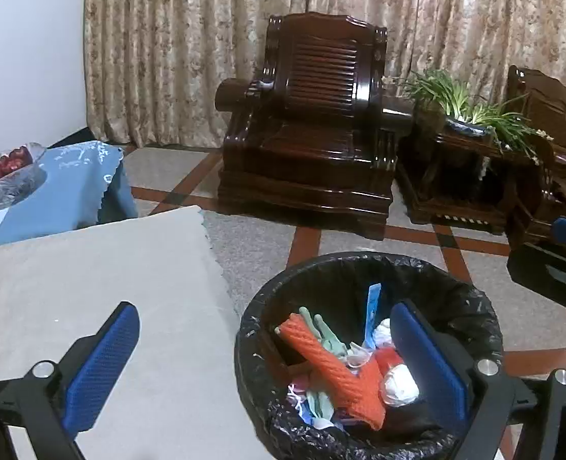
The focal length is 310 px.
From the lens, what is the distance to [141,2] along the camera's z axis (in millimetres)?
1605

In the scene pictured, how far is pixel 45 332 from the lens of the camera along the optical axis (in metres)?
0.326

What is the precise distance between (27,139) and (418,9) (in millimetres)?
2669

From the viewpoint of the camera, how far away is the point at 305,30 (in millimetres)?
1527

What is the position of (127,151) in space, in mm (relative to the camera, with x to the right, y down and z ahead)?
(-1180, -594, 2115)

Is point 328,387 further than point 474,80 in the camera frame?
No

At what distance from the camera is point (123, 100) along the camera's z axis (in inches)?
80.43

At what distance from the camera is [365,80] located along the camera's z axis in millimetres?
1571

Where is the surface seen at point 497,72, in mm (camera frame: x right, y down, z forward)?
(1414, -987, 1475)

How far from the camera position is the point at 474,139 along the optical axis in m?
1.281

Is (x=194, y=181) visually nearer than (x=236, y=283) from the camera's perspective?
No

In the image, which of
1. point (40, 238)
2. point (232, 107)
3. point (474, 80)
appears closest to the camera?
point (40, 238)

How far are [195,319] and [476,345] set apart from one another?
0.380m

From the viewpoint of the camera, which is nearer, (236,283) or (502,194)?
(236,283)

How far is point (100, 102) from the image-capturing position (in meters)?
2.060

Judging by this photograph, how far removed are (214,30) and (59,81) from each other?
4.052 feet

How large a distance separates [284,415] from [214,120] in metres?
2.127

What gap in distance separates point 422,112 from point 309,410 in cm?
165.6

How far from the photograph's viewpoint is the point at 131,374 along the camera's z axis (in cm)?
31.1

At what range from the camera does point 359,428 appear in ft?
1.197

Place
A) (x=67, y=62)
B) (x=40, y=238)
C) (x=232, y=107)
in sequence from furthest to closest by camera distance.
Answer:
(x=67, y=62)
(x=232, y=107)
(x=40, y=238)

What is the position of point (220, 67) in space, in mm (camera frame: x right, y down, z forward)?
(-415, -1099, 1883)

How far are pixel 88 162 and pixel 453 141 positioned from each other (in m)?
1.497
